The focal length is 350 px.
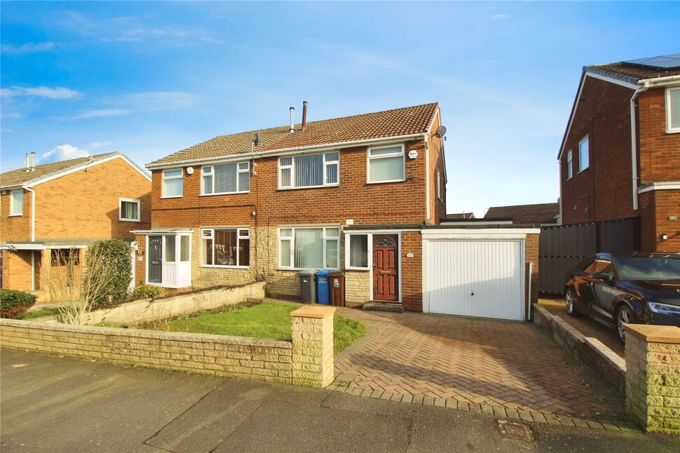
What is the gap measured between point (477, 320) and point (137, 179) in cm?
2295

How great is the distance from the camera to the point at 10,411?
168 inches

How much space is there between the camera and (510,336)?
7301 mm

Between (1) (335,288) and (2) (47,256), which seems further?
(2) (47,256)

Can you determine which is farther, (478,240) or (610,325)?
(478,240)

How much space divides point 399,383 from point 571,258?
9.63 meters

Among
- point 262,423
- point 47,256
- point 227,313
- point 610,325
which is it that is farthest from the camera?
point 47,256

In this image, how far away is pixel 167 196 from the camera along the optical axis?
50.7 ft

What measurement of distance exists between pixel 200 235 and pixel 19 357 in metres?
8.54

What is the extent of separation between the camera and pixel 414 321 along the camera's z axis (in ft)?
28.5

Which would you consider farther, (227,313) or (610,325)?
(227,313)

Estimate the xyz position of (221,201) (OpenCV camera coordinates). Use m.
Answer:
(-4.86, -1.02, 14.12)

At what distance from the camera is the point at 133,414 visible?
13.2 ft

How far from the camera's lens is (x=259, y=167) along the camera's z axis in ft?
44.4

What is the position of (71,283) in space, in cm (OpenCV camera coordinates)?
(-590, 125, 757)

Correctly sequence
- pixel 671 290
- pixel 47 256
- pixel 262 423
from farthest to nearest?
pixel 47 256 → pixel 671 290 → pixel 262 423

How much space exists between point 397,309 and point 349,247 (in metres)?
2.59

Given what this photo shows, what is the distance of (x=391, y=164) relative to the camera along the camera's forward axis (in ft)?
37.8

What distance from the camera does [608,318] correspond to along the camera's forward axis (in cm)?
651

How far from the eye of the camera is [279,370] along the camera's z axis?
15.3 feet

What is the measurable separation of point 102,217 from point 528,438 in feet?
77.8

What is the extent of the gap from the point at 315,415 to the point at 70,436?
8.43ft

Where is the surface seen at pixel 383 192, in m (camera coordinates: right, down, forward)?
(1.45, -1.12, 11.40)
